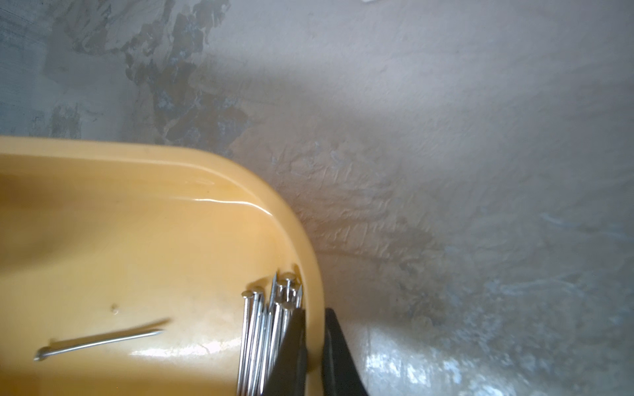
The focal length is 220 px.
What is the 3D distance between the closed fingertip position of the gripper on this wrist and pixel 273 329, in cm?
4.4

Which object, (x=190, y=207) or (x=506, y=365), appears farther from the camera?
(x=190, y=207)

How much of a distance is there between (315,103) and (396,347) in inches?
5.02

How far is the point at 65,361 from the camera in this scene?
14.3cm

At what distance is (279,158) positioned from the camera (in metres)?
0.138

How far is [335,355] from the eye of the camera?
6.9 cm

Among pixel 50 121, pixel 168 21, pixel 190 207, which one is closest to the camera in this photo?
pixel 190 207

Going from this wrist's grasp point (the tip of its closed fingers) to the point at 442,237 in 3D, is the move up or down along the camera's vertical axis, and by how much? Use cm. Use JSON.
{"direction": "up", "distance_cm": 3.2}

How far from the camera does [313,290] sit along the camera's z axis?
0.265 feet

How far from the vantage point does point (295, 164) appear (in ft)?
0.440

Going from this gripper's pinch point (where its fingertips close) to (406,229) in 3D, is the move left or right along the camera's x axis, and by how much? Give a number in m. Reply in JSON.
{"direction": "right", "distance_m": 0.045}

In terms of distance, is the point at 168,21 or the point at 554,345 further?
the point at 168,21

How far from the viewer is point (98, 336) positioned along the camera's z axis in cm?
14.3

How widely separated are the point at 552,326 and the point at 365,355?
0.078 m

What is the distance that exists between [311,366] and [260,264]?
0.066m

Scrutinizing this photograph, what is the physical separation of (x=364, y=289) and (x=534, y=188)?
83 mm

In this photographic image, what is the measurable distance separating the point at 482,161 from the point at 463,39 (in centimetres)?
5.2

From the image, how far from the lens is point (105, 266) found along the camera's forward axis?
144 mm

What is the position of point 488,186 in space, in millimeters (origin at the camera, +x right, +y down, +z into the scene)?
(76, -3, 96)

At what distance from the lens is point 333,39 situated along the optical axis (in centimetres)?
12.6

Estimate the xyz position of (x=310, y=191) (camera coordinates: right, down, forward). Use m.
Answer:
(-0.001, -0.002, 0.130)

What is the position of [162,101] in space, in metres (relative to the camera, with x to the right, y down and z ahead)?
(-0.124, -0.073, 0.185)

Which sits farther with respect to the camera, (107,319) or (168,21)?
(168,21)

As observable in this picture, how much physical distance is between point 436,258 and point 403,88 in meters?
0.078

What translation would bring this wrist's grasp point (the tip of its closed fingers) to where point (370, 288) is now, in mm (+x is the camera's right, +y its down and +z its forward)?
(29, -6, 20)

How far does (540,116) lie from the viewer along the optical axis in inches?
3.54

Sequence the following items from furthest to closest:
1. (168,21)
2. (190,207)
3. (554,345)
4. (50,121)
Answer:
(50,121) → (168,21) → (190,207) → (554,345)
